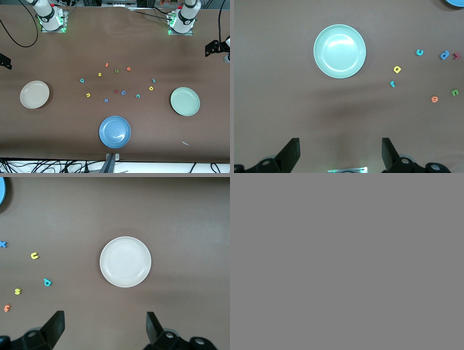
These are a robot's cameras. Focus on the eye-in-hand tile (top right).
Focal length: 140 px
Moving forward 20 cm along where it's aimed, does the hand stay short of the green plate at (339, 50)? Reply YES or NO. YES
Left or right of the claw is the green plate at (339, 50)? Pretty sure it's left.
